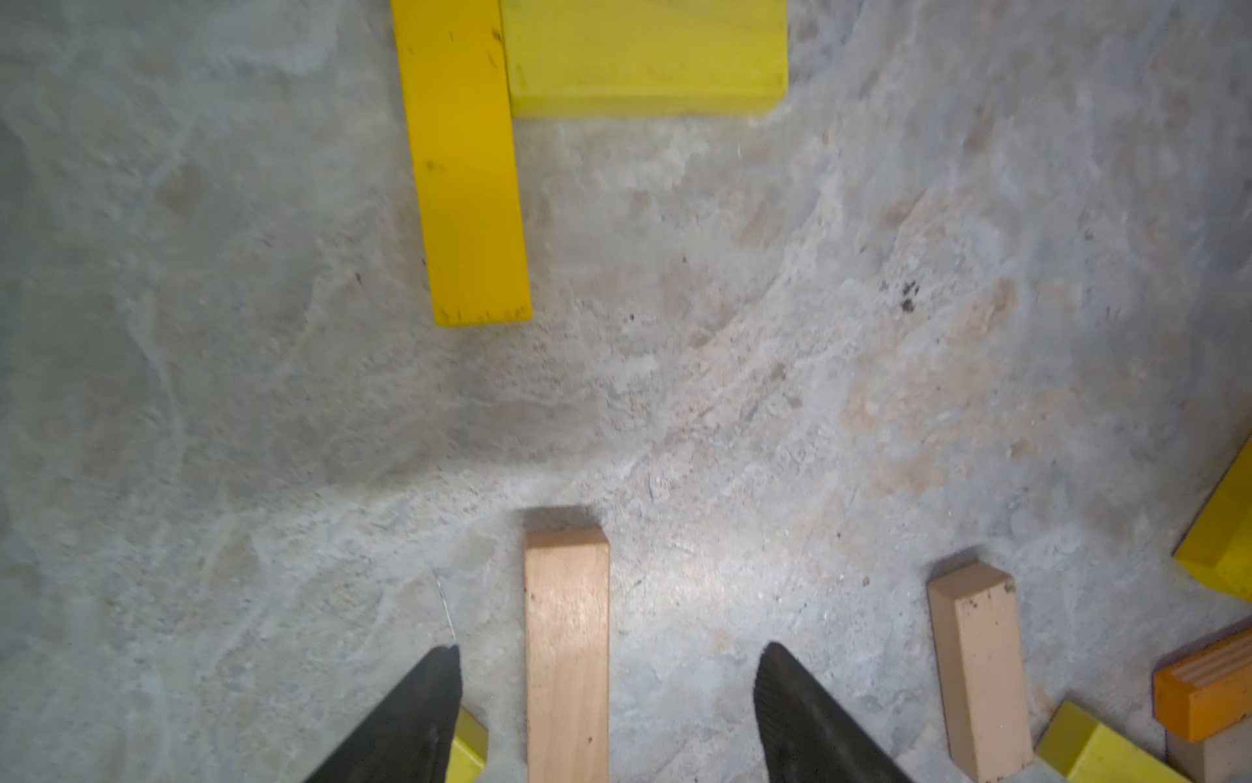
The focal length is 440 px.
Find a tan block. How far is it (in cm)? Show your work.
Location: (566, 650)
Edge pixels: (525, 654), (609, 654)
Apparent size = 609 − 525 = 84 px
True size ≈ 2.8 cm
Distance = focal length × true size / apparent size = 440 × 2.8 / 84 = 14.7 cm
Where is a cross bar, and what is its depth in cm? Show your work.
Location: (642, 61)
Edge pixels: (505, 59), (788, 59)
Apparent size = 788 − 505 = 283 px
True size ≈ 8.7 cm
Distance = focal length × true size / apparent size = 440 × 8.7 / 283 = 13.5 cm
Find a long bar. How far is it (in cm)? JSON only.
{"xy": [467, 164], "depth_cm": 12.6}
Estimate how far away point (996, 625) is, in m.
0.179
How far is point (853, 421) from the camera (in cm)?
16.8
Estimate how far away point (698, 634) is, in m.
0.169
